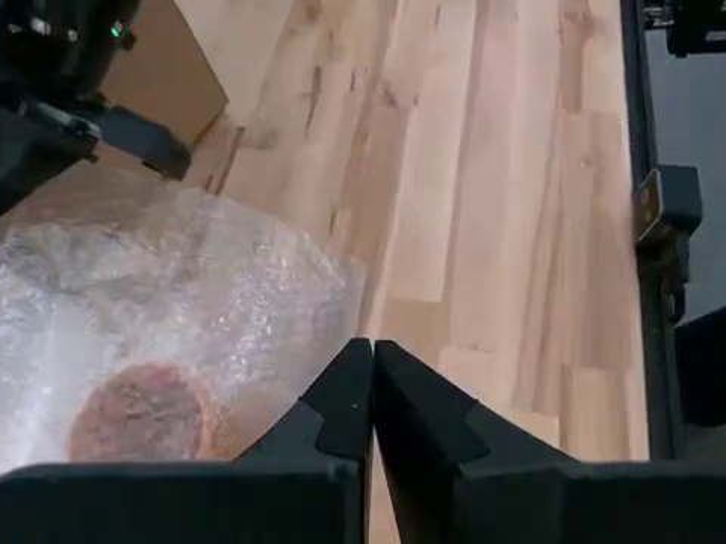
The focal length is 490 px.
Who's closer to the camera, pixel [443, 168] or pixel [632, 230]?
Pixel [632, 230].

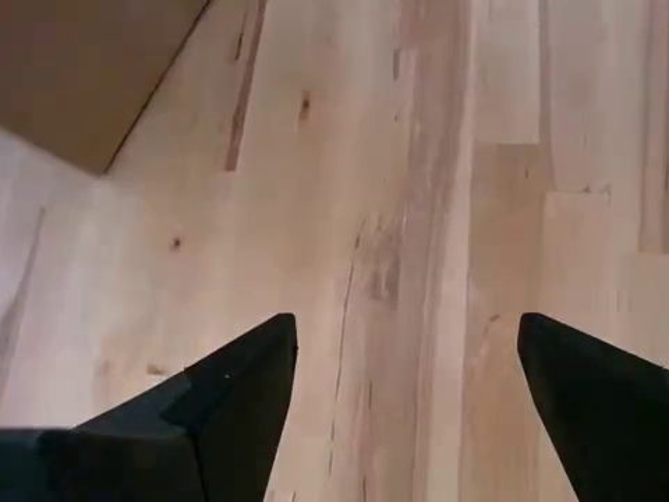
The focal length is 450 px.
Who's closer to the camera, pixel [570, 406] or pixel [666, 229]?
Pixel [570, 406].

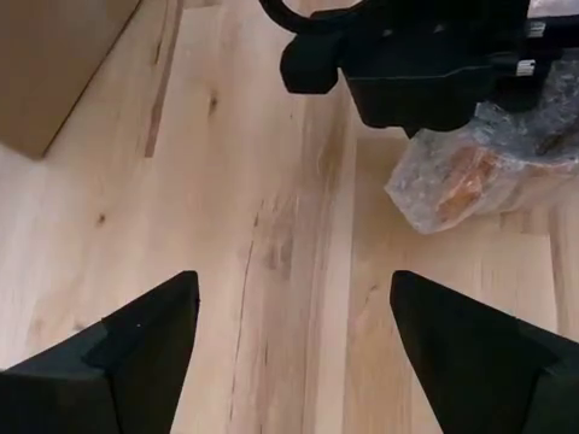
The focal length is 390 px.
Who's closer to the camera, pixel [99, 308] or pixel [423, 312]?
Pixel [423, 312].

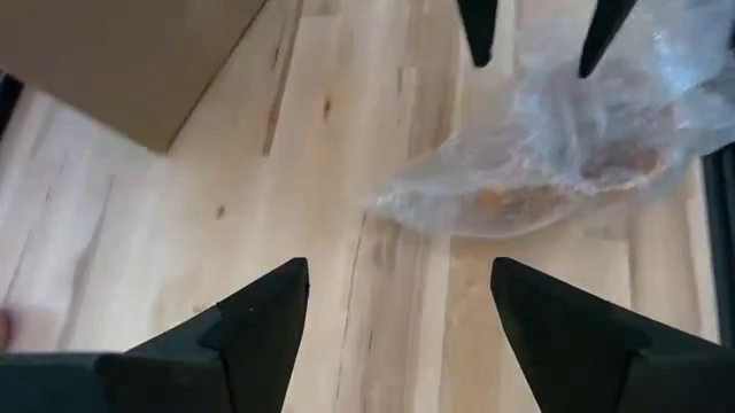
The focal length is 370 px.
Who's closer to the camera, pixel [520, 281] or pixel [267, 65]?
Pixel [520, 281].

